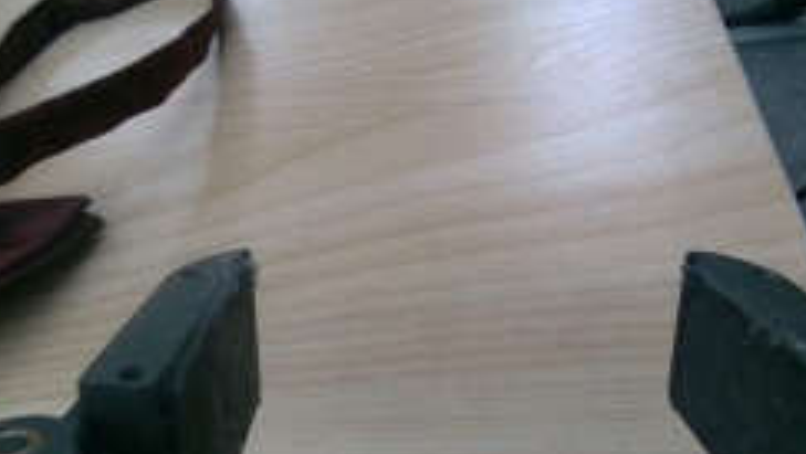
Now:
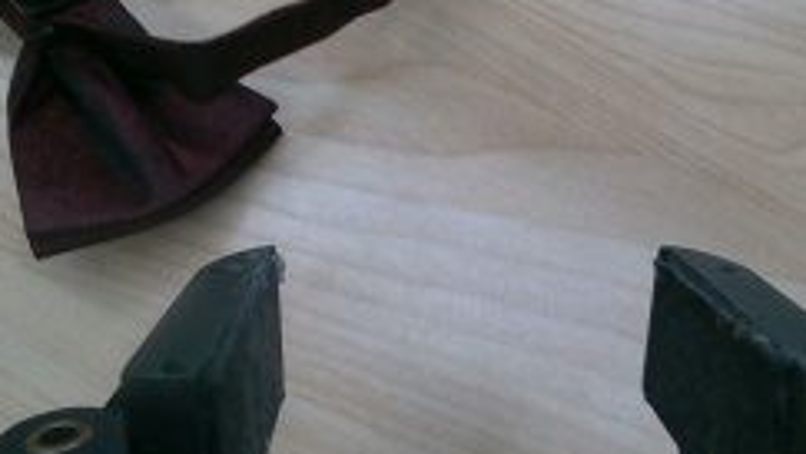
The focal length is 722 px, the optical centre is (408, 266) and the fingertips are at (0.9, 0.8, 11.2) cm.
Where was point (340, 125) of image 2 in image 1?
[154, 204]
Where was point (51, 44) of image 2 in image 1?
out of view
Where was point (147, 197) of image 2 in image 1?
out of view
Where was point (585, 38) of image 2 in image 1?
[335, 79]
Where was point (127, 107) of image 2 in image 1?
out of view
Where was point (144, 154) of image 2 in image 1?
out of view
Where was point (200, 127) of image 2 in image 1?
[26, 235]
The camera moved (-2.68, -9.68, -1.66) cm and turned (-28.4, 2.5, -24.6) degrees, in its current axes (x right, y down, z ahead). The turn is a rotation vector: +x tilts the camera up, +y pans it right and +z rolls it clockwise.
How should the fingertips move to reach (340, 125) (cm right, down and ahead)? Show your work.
Match in image 1: (154, 204)
Lens distortion: small
Without the rotation = (154, 204) rotated by (28.4, -2.5, 24.6) degrees = (205, -349)
Shift in y = -349 - 125 = -474 px
Pixels from centre = -349 - 266 = -615 px
Depth = (focal length * move down - pixels from centre * move ahead) / shift = (722 * (-9.68) - (-615) * (-1.66)) / (-474) = (-6988.96 - 1020.9) / (-474) = -8009.86 / (-474) = 16.9 cm
Right of the camera = (x - centre x) * depth / focal length = (340 - 408) * 16.9 / 722 = -1.6 cm
Down from the camera = (y - centre y) * depth / focal length = (125 - 266) * 16.9 / 722 = -3.3 cm
From the fingertips = (right, down, depth) - fingertips = (-1.6, -3.3, 16.9) - (0.9, 0.8, 11.2) = (-2.5, -4.1, 5.7) cm
Would closing now pinch that exact spot? no
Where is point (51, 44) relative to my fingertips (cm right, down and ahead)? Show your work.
Match in image 1: out of view, so can't triangulate
Estimated depth ~ 14.6 cm
Right of the camera = (x - centre x) * depth / focal length = (51 - 408) * 14.6 / 722 = -7.2 cm
Down from the camera = (y - centre y) * depth / focal length = (44 - 266) * 14.6 / 722 = -4.5 cm
From the fingertips = (right, down, depth) - fingertips = (-7.2, -4.5, 14.6) - (0.9, 0.8, 11.2) = (-8.1, -5.3, 3.4) cm
Would closing now pinch that exact spot? no
